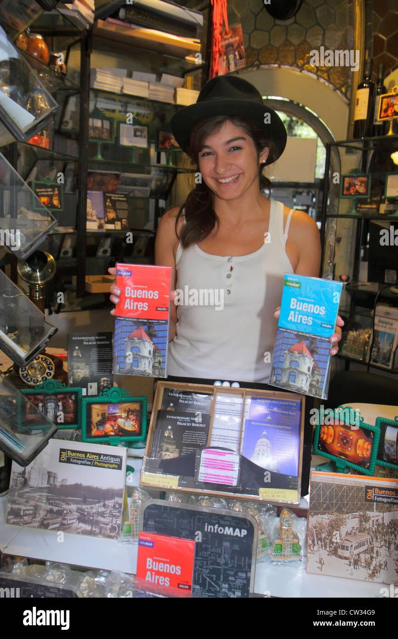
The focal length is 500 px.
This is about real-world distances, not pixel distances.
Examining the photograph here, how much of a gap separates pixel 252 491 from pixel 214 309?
0.74 meters

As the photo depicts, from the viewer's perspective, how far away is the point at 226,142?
1.65 m

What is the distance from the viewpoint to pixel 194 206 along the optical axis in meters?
1.90

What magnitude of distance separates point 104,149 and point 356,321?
105 inches

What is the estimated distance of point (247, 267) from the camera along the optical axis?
5.66ft

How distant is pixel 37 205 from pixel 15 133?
364mm

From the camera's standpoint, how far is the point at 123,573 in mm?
1200

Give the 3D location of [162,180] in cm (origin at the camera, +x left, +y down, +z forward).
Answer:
(35, -133, 479)

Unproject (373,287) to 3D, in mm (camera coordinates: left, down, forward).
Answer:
(-1475, -270, 4227)

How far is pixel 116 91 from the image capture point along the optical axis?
13.7 ft

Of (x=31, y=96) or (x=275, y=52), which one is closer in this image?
(x=31, y=96)

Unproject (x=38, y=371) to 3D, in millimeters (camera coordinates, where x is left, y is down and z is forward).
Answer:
(535, 173, 1671)

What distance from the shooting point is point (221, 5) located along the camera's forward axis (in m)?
4.42

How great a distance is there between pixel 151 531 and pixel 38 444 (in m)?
0.33

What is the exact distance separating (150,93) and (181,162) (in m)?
0.67

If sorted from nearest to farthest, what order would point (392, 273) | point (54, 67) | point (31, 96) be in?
point (31, 96), point (54, 67), point (392, 273)

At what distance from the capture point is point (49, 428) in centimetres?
124

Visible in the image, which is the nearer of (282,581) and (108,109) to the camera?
(282,581)

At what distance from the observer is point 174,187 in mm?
4891

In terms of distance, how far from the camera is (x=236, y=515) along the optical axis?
1.12 m

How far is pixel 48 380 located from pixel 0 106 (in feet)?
2.48

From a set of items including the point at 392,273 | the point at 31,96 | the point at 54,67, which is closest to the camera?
the point at 31,96

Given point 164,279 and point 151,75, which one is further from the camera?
point 151,75
